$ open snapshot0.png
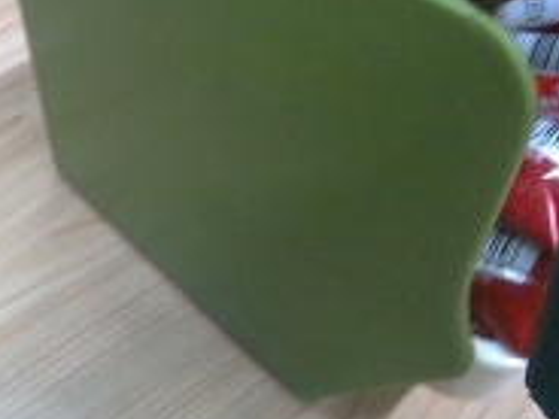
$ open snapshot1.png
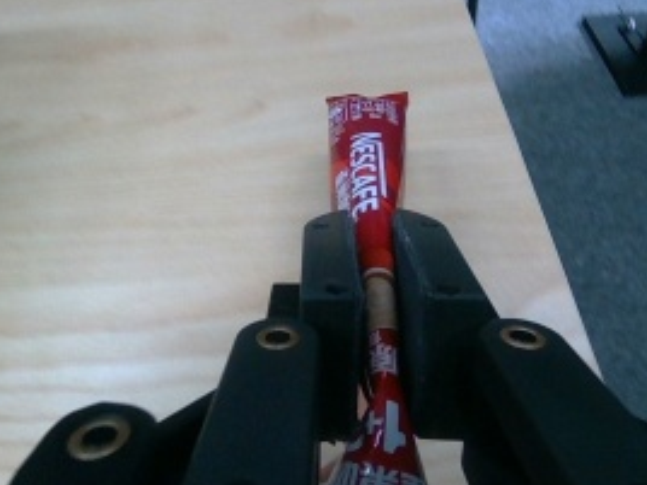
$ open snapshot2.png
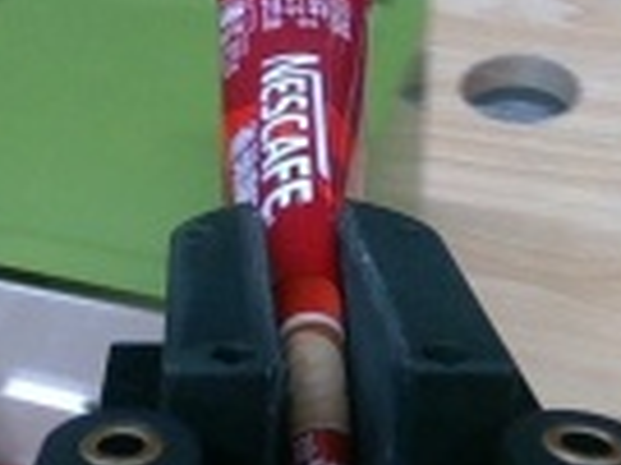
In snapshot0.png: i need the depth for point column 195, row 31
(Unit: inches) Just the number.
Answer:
5.1
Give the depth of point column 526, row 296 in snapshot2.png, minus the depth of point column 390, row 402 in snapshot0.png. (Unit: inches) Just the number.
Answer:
6.6
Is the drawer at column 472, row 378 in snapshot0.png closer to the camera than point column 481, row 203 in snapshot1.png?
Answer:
yes
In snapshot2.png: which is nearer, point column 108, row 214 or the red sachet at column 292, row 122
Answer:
red sachet at column 292, row 122
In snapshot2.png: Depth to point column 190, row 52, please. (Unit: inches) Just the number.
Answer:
10.2
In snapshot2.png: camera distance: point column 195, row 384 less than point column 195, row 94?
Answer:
yes
